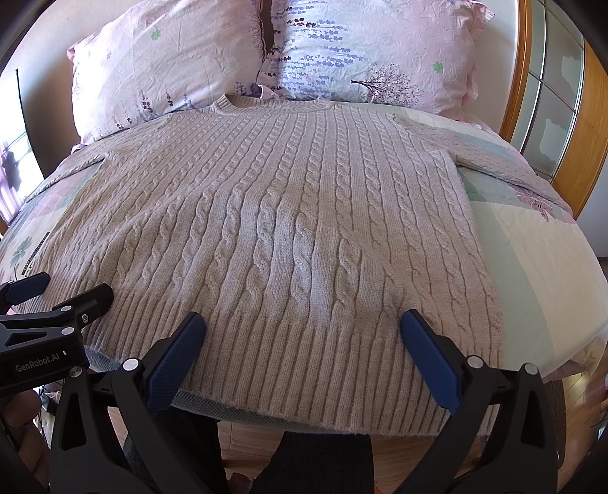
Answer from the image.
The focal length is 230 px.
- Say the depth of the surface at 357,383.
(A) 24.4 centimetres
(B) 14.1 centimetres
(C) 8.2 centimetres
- C
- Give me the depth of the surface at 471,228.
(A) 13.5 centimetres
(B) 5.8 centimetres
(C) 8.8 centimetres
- A
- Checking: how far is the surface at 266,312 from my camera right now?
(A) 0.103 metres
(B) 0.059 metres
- A
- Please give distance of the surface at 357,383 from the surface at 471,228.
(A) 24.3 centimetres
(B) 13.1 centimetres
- B
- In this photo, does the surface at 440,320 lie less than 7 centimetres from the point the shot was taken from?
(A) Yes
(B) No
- B
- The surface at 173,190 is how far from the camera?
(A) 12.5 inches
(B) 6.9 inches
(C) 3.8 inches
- B
